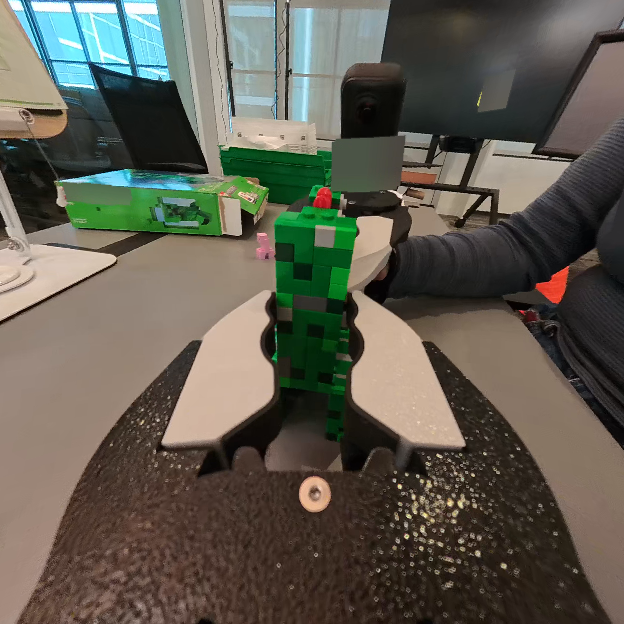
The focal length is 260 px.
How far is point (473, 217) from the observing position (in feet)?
12.026

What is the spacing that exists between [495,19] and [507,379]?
3149 millimetres

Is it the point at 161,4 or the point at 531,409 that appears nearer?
the point at 531,409

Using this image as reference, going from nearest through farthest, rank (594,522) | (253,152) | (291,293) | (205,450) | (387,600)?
(387,600) → (205,450) → (291,293) → (594,522) → (253,152)

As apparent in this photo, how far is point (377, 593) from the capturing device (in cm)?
3.9

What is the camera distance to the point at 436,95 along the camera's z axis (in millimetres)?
2299

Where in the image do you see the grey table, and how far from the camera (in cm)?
[152, 320], 27.3 cm

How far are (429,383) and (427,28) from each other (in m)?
3.181

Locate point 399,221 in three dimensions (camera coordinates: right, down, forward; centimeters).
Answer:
(6.5, -6.7, 19.5)

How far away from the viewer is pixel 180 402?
7.1 centimetres

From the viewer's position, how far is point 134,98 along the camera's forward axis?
111.9cm

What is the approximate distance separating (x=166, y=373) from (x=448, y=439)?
8.0 centimetres

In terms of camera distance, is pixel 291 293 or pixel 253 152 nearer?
pixel 291 293

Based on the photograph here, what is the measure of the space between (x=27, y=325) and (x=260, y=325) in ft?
0.986

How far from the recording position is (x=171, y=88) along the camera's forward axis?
4.261ft

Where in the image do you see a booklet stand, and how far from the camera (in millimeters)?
(50, 270), 336 millimeters

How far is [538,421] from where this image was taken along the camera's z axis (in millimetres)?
206

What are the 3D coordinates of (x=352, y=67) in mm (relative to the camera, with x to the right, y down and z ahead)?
(28, -169, 181)

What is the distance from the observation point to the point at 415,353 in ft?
0.289

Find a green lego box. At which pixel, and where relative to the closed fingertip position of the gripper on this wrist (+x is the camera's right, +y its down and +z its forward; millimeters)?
[152,206], offset (-278, -175, 312)
